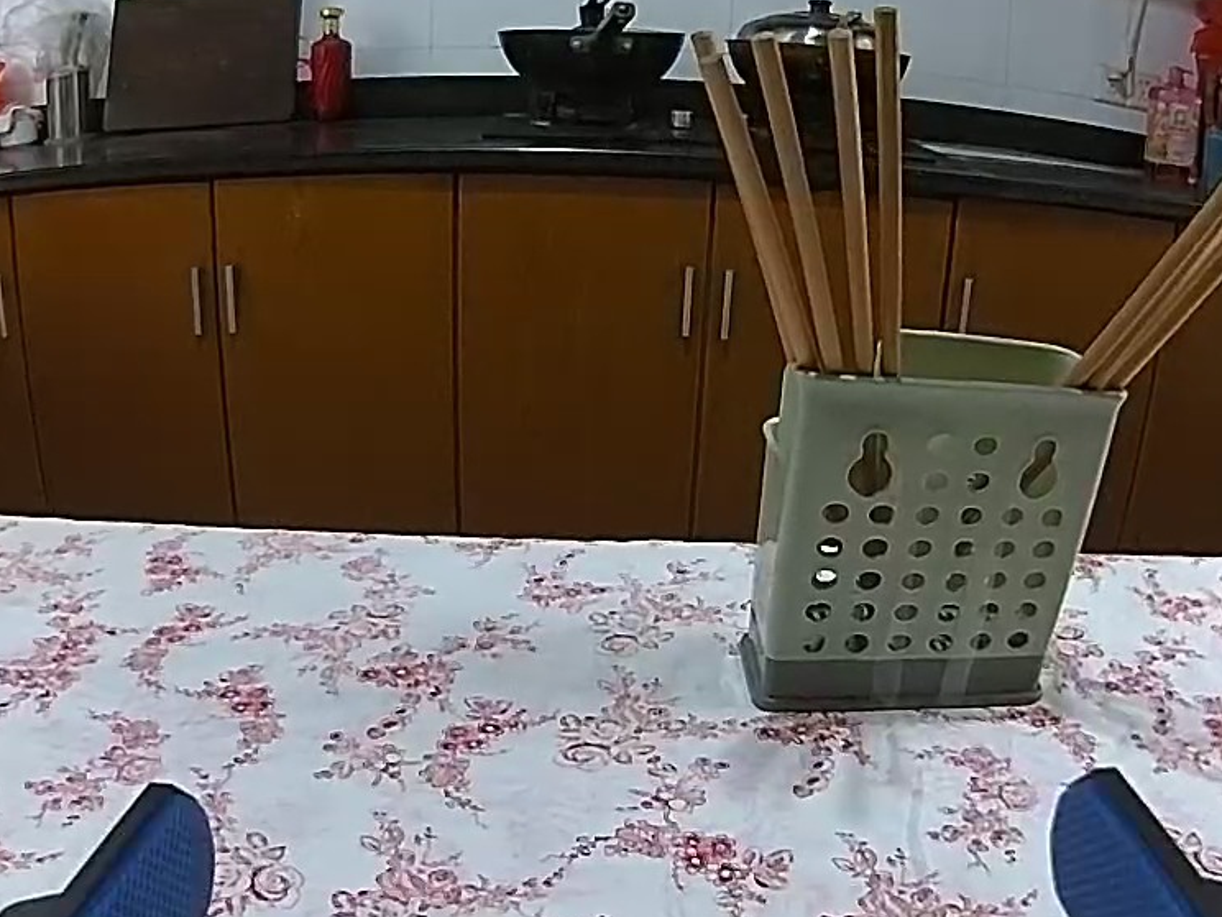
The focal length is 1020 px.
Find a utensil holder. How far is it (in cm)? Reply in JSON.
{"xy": [925, 515], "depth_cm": 37.0}
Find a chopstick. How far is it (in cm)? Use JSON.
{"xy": [751, 188], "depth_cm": 30.2}
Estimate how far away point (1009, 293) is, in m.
1.52
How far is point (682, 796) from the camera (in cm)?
35.0
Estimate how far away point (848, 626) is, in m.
0.39
